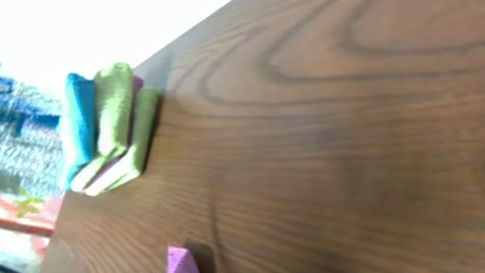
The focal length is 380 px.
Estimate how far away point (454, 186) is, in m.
0.156
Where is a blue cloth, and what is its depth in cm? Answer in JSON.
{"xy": [77, 128], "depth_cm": 45.8}
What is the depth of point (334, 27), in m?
0.253
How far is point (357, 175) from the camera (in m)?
0.199
